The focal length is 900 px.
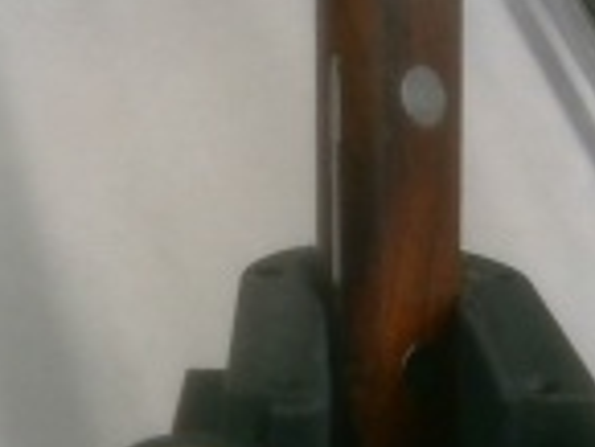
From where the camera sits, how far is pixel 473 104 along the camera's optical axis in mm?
217

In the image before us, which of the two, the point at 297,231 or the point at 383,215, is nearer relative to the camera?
the point at 383,215

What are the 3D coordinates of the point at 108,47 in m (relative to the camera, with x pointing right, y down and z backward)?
(-0.039, -0.037, -0.188)

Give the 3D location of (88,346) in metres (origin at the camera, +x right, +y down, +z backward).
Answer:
(-0.037, 0.022, -0.156)

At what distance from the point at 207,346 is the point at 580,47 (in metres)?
0.140

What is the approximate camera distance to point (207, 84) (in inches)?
7.58

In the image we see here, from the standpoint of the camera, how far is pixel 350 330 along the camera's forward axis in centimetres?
7.7

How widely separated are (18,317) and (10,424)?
1.9cm

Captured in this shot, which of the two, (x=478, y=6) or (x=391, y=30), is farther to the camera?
(x=478, y=6)

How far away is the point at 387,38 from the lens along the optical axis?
75 mm

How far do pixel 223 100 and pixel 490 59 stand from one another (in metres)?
0.075

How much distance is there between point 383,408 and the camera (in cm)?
7.7

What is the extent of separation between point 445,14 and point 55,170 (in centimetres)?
11.0

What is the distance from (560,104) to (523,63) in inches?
0.56

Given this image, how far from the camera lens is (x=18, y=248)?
0.160 metres

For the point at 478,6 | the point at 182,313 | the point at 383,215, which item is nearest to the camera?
the point at 383,215

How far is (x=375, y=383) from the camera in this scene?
3.00 inches

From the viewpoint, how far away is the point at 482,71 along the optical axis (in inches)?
8.81

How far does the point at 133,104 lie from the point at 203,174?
0.020m

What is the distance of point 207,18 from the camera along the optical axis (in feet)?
0.660

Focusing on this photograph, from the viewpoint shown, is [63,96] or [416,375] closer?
[416,375]

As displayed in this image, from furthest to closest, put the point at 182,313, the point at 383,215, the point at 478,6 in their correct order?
1. the point at 478,6
2. the point at 182,313
3. the point at 383,215

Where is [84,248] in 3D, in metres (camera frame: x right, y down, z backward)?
(-0.039, 0.005, -0.165)
